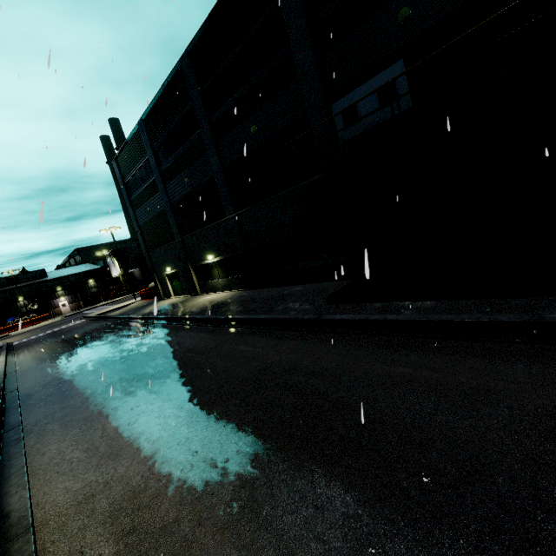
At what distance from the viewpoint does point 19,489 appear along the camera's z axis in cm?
473

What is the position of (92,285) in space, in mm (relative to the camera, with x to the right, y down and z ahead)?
(-41845, 1666, 62719)

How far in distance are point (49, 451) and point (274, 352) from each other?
5257 millimetres

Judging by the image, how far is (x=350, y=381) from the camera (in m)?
5.24

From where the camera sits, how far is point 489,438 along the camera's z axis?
10.8 ft

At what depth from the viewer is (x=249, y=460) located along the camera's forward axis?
4.01m

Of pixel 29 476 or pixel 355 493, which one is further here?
pixel 29 476

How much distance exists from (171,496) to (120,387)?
5.54 m

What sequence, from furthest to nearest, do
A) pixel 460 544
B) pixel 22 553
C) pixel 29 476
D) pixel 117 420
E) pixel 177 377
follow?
pixel 177 377
pixel 117 420
pixel 29 476
pixel 22 553
pixel 460 544

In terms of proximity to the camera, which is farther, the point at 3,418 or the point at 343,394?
the point at 3,418

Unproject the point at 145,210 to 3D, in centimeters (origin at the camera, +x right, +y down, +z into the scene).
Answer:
(-1296, -658, 2719)

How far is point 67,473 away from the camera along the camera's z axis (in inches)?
193

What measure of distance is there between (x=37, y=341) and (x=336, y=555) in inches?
1254

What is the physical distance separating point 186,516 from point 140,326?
16491 mm

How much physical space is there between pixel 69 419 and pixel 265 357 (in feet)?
17.2

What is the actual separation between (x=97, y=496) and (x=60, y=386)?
312 inches

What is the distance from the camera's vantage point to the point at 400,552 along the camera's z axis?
2453mm

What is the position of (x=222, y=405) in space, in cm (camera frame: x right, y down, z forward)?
(-113, 261, 570)

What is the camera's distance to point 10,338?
3734 centimetres

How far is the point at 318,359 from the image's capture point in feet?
21.4

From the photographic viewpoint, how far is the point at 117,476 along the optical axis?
447cm

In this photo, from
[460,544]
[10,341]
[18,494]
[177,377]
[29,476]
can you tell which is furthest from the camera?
[10,341]

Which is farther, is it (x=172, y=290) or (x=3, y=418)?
(x=172, y=290)
